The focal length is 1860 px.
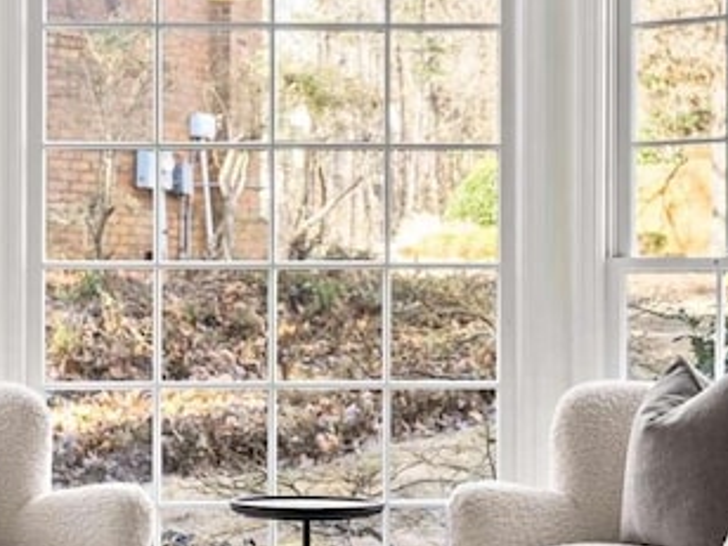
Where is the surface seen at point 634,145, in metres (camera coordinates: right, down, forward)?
(0.76, -0.36, 5.30)

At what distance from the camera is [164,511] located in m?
5.27

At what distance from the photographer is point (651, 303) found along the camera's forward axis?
5241 mm

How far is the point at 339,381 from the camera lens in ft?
17.5

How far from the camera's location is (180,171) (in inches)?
210

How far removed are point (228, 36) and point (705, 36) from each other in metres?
1.34

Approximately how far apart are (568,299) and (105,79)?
146 centimetres

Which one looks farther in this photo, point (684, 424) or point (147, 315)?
point (147, 315)

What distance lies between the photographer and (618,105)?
5.30 m

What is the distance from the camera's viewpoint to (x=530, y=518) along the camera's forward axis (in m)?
4.69

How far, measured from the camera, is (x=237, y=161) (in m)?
5.36

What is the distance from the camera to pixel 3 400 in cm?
478

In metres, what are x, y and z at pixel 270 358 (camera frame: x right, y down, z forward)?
(-0.27, 0.25, 5.34)

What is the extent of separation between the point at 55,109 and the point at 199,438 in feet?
3.37

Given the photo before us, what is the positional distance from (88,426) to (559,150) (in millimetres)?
1551

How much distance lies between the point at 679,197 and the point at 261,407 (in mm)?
1323

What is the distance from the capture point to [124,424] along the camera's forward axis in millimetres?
5277

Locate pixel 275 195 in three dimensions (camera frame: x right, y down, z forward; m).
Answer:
(-0.26, -0.22, 5.36)

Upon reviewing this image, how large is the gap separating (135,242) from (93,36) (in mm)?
601

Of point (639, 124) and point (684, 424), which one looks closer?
point (684, 424)
